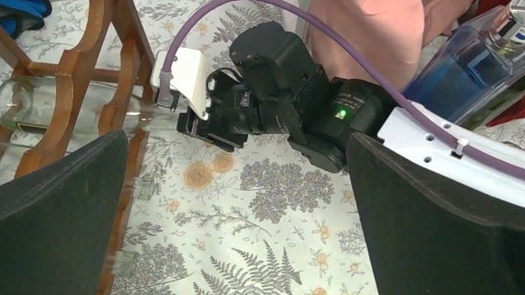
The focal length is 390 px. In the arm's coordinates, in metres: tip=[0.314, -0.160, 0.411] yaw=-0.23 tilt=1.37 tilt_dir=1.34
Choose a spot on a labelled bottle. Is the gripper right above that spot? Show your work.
Labelled bottle: at (489, 54)
Spot straight below the gripper: (241, 254)
Offset right in the image ≈ 0.212 m
Offset up in the image ≈ 0.130 m
Image right, in the arm's axes = (cos(yaw), sin(yaw)) = (cos(-0.23), sin(-0.23)) = (0.974, -0.228)
Image up, in the arm's axes = (-sin(yaw), cos(yaw)) = (0.228, 0.974)
Move = offset right × image right + offset up × image up = 0.212 × (0.974, -0.228) + 0.130 × (0.228, 0.974) = (0.236, 0.078) m
New position = tip + move = (0.314, -0.160) + (0.236, 0.078) = (0.550, -0.082) m
Distance to move = √(0.236² + 0.078²) = 0.249 m
Lined up (within 0.02 m)? 0.249 ≥ 0.02, so no
